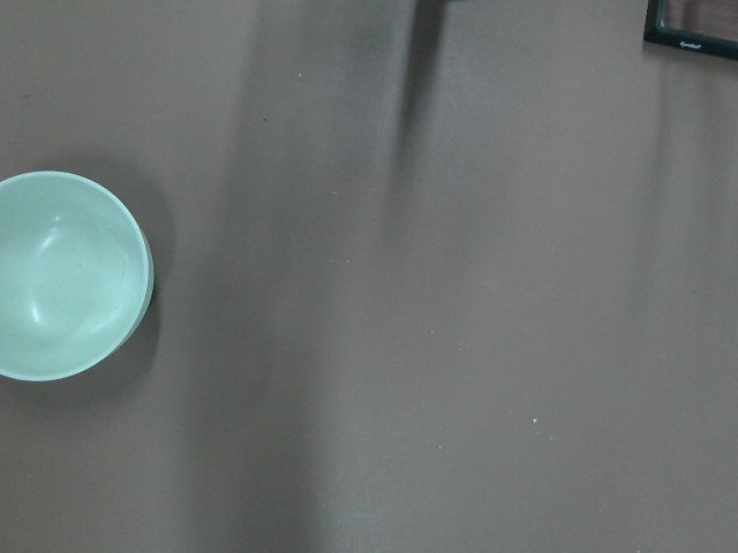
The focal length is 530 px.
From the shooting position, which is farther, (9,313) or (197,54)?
(197,54)

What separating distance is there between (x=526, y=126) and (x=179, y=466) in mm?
365

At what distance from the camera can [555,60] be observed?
0.419 metres

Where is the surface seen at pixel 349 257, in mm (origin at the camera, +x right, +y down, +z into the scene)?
(-15, -13, 403)

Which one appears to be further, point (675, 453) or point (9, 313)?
point (675, 453)

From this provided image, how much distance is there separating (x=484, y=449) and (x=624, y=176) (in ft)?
0.771

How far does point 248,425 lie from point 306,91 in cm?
25.7

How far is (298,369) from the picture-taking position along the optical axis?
396mm

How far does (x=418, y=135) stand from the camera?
0.412 m

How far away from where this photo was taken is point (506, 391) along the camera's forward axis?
398 millimetres

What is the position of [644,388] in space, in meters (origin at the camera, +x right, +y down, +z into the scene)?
(0.206, 0.086, 0.401)

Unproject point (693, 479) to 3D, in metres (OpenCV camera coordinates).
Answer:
(0.241, 0.154, 0.397)

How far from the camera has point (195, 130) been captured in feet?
1.337

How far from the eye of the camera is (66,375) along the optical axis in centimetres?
33.4

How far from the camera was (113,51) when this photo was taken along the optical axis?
41.1 cm

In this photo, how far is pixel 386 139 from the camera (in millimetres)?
411

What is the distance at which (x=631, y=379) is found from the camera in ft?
1.316

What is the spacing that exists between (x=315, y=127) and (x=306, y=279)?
118 millimetres

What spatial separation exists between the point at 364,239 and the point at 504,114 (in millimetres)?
146

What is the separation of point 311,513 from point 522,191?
0.287 m
